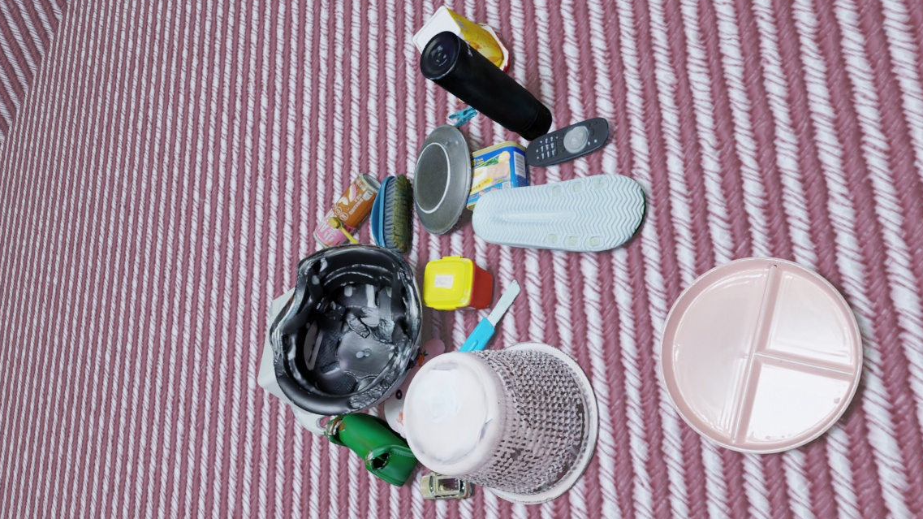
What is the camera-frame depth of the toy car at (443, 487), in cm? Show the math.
Edges: (420, 485), (473, 485)
True size parallel to the image plane: about 7.9 cm
Size in pixels = 473 - 420 = 53 px
Focal length: about 740 px
Distance from the camera = focal length * true size / size in pixels = 740 * 7.9 / 53 = 110.3 cm
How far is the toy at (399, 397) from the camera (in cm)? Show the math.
Edges: (437, 337), (395, 431)
True size parallel to the image plane: about 15.9 cm
Size in pixels = sqrt((437 - 395)^2 + (431 - 337)^2) = 103 px
Distance from the camera = focal length * true size / size in pixels = 740 * 15.9 / 103 = 114.2 cm
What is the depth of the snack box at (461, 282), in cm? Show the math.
Edges: (422, 282), (493, 282)
True size parallel to the image plane: about 10.7 cm
Size in pixels = 493 - 422 = 71 px
Distance from the camera = focal length * true size / size in pixels = 740 * 10.7 / 71 = 111.5 cm
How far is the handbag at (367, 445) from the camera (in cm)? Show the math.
Edges: (333, 418), (409, 477)
True size parallel to the image plane: about 14.8 cm
Size in pixels = sqrt((409 - 333)^2 + (477 - 418)^2) = 96 px
Distance from the camera = focal length * true size / size in pixels = 740 * 14.8 / 96 = 114.1 cm
